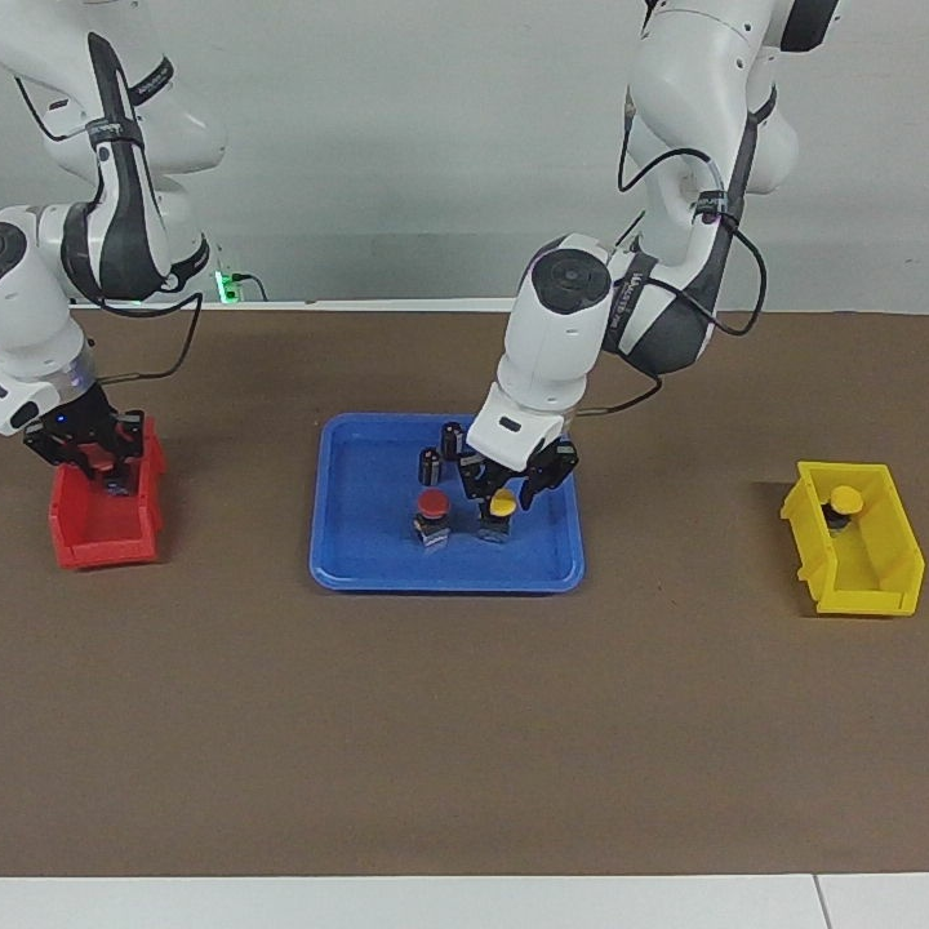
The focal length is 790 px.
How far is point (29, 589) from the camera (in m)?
0.958
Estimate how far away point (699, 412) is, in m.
1.133
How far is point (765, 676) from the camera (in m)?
0.904
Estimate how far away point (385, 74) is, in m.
1.570
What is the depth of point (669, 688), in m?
0.901
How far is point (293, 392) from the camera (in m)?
1.144
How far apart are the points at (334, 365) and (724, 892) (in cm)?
81.2
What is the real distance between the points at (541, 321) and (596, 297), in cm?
5.0
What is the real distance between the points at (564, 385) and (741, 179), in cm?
25.0
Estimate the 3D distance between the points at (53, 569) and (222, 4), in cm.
109.2
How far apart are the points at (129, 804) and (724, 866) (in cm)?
60.7
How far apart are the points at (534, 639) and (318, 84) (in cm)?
121.6
